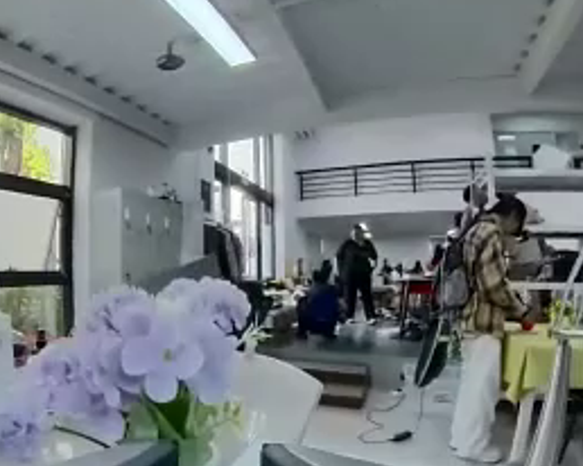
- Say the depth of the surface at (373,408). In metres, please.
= 2.522
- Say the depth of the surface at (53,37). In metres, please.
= 2.014
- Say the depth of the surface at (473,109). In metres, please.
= 3.061
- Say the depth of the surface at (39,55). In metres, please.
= 2.163
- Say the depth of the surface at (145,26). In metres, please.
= 2.169
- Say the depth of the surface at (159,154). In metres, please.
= 3.743
